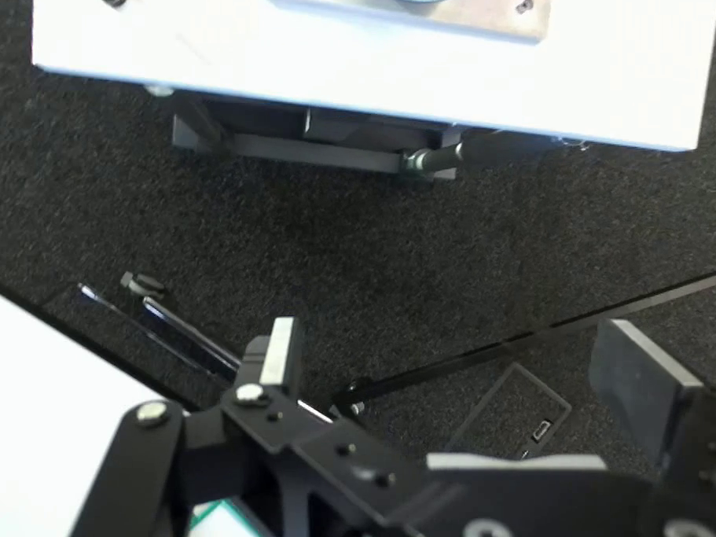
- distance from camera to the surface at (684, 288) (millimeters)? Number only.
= 1248
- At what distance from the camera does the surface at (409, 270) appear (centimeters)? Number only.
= 129
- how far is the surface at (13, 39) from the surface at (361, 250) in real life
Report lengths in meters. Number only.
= 0.85
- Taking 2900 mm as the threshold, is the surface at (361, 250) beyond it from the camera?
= no
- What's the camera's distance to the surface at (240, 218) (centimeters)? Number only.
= 120
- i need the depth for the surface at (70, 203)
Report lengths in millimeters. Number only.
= 1136
